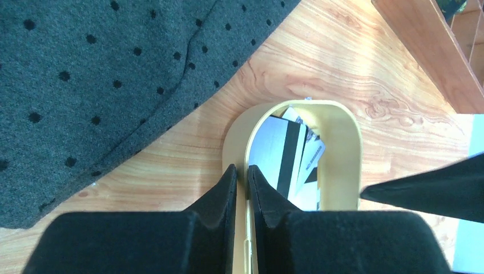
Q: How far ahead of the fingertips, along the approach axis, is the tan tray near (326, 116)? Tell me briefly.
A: The tan tray near (326, 116): 6.5 cm.
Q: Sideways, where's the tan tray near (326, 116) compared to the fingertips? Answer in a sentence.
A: My estimate is 6.6 cm right.
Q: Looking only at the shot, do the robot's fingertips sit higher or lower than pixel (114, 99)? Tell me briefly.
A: In the shot, the robot's fingertips appear lower than pixel (114, 99).
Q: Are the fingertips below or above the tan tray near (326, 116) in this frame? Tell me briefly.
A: In the frame, the fingertips are below the tan tray near (326, 116).
